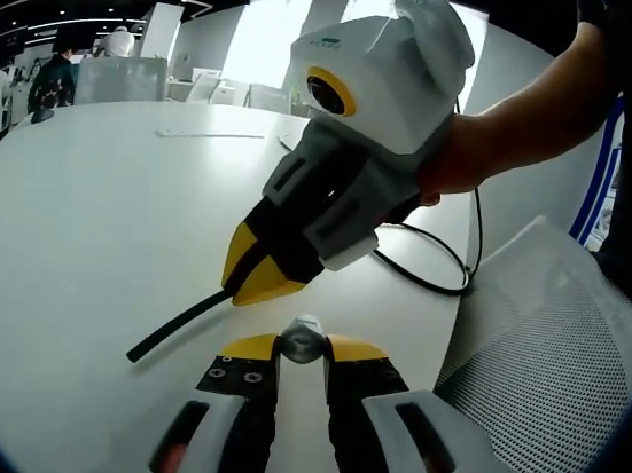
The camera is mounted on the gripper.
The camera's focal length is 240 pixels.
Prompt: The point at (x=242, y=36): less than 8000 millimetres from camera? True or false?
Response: True.

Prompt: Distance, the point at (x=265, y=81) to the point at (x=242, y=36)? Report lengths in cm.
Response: 152

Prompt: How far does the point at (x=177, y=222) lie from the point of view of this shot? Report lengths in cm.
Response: 21

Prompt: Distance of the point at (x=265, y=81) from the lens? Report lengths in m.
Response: 3.35

